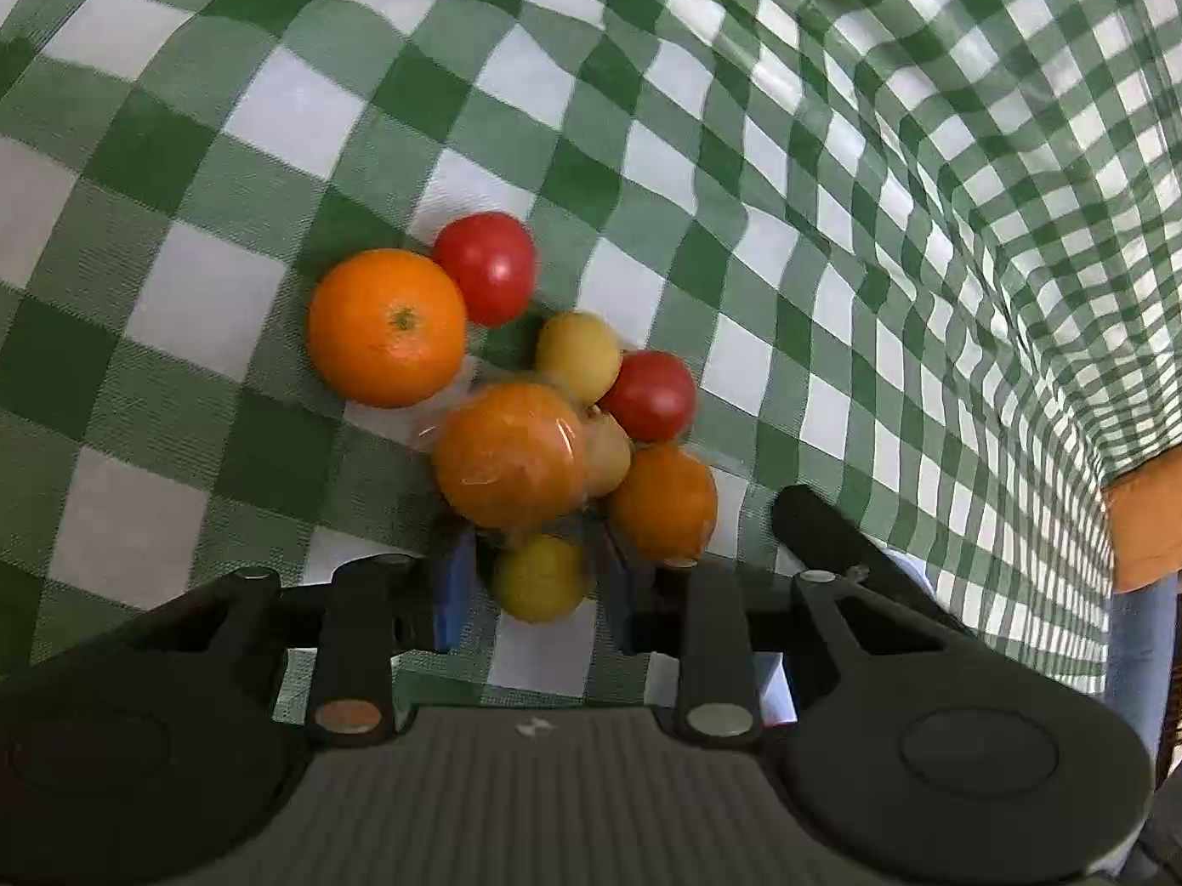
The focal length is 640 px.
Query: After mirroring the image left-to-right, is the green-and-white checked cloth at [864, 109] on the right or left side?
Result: left
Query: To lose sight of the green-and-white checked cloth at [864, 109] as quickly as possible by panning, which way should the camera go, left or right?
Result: left
